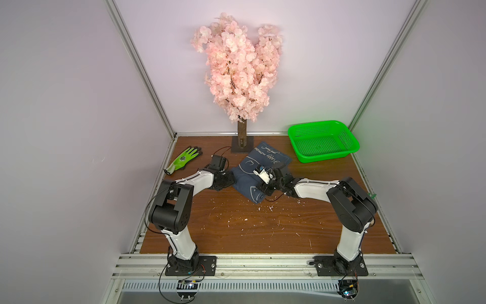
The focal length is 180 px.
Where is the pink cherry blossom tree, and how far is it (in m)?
(239, 68), 0.680 m
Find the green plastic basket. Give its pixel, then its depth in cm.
(324, 140), 118.6 cm
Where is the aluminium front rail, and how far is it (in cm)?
(239, 266), 76.1 cm
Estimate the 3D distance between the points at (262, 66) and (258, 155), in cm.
50.9
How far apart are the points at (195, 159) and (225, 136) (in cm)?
25.1
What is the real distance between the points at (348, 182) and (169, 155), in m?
1.013
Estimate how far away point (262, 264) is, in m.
0.761
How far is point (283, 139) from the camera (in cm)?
121.8
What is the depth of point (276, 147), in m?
1.162
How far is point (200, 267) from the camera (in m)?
0.747
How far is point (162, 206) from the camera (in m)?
0.505
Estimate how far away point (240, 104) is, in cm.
74.7
